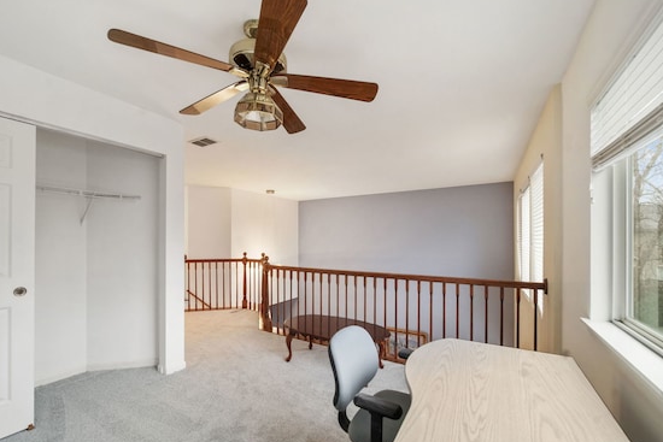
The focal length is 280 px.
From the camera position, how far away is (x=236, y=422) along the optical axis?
77.6 inches

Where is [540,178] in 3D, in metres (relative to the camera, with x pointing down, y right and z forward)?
(-0.39, 1.96, 2.73)

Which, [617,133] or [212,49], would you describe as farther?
[212,49]

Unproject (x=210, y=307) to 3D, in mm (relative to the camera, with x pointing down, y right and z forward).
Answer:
(1728, -2398, 5474)

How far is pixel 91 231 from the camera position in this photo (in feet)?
9.09

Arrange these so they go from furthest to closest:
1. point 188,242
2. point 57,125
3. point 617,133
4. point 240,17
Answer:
point 188,242
point 57,125
point 240,17
point 617,133

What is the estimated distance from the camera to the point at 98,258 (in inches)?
108

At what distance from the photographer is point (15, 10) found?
1.43 meters

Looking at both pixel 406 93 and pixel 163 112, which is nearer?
pixel 406 93

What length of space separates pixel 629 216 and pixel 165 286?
3.28 meters

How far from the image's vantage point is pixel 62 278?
2578 mm

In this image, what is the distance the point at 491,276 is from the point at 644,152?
4.81 meters

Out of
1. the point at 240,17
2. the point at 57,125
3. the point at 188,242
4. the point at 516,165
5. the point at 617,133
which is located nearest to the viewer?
the point at 617,133

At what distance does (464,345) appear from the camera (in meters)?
1.61

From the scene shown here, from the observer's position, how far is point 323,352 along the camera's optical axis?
130 inches

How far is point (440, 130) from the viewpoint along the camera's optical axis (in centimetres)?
284

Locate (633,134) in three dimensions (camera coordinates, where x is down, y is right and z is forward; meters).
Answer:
(-0.32, 1.11, 1.09)

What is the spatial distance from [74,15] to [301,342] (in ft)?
11.6

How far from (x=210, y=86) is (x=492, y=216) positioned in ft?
17.3

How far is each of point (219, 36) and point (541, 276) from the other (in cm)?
315

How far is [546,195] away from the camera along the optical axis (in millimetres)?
2271

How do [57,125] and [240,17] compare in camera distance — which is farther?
[57,125]

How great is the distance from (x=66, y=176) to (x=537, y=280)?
185 inches
